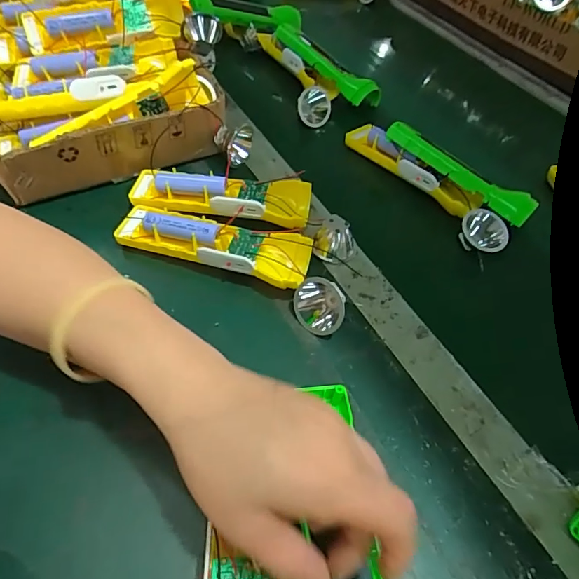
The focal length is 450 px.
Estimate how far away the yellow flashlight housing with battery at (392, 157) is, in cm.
47.7
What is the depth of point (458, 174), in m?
0.44
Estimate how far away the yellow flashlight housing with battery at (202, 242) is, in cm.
37.8
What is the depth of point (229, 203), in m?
0.40
